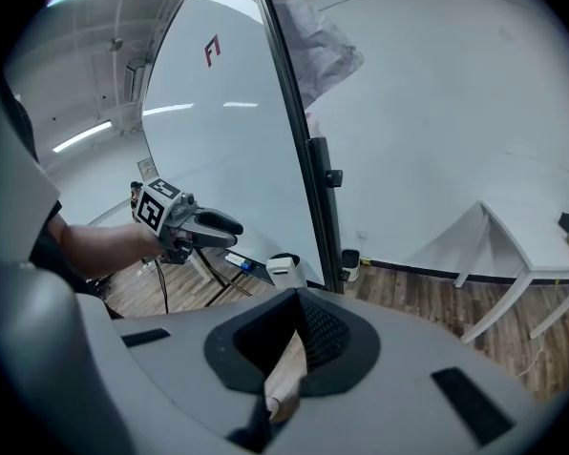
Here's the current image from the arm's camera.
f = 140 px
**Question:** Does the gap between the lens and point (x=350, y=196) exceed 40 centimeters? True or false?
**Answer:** True

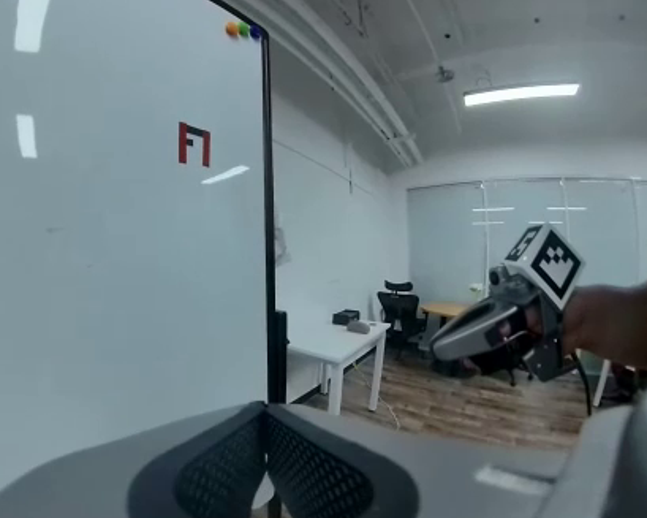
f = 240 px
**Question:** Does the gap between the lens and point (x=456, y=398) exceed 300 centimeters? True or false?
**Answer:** False

